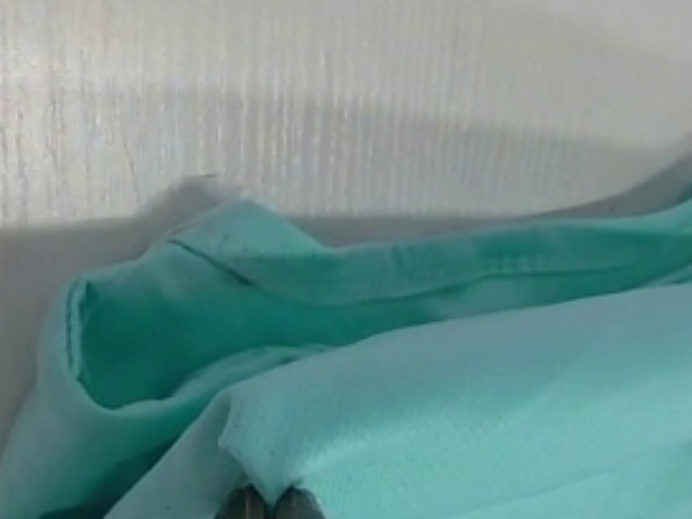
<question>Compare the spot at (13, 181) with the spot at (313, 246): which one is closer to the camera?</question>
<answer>the spot at (13, 181)</answer>
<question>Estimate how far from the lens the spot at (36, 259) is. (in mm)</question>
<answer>183 mm</answer>
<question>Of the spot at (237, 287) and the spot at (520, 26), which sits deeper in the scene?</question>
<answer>the spot at (520, 26)</answer>
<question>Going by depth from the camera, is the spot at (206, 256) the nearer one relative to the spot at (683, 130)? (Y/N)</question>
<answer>Y</answer>
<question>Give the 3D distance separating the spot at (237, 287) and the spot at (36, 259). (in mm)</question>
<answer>41 mm</answer>
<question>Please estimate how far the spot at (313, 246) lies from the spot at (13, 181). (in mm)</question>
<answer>64 mm</answer>
